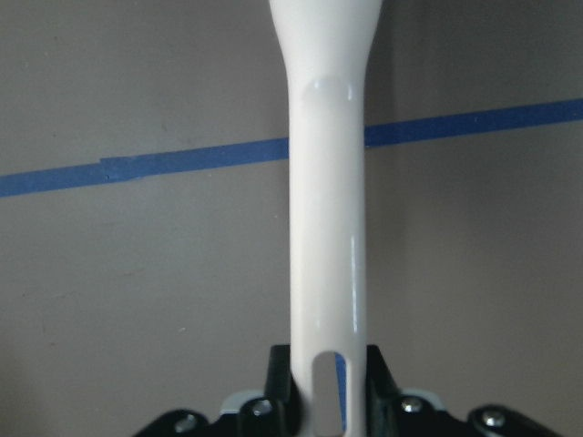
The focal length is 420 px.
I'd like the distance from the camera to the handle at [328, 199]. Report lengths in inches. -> About 5 inches
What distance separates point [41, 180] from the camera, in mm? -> About 194 millimeters
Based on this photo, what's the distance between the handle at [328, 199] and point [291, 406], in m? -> About 0.06 meters
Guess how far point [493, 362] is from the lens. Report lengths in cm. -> About 24 centimeters
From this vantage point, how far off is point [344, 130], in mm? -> About 132 millimeters
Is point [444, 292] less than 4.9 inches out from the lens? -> No
